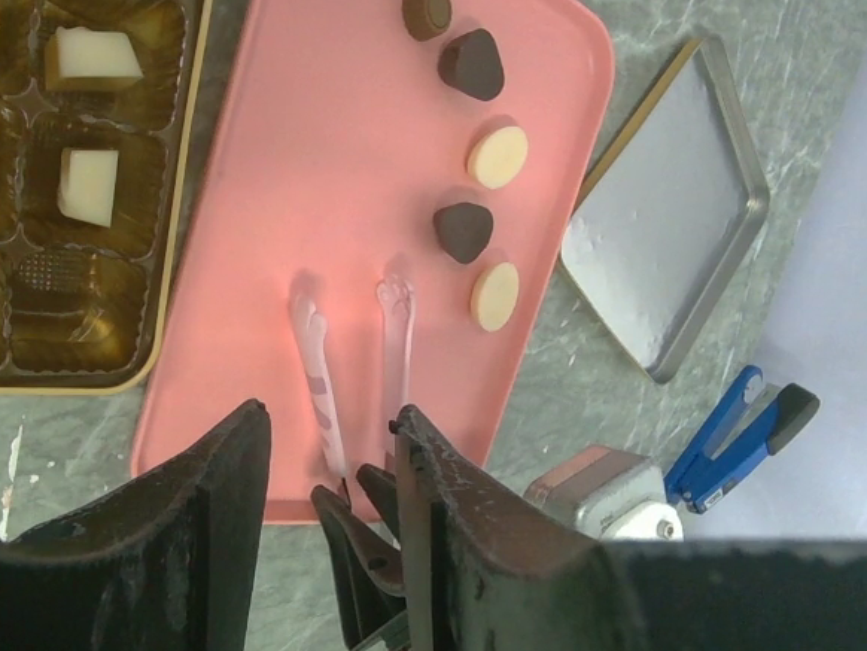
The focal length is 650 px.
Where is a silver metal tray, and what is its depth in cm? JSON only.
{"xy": [677, 195], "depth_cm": 45.5}
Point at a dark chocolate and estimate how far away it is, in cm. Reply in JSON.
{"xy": [431, 6], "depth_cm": 29.4}
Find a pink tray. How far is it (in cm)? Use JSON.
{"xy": [347, 131], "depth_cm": 30.3}
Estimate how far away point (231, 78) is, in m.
0.264
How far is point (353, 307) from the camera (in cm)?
33.3
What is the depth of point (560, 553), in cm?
6.5
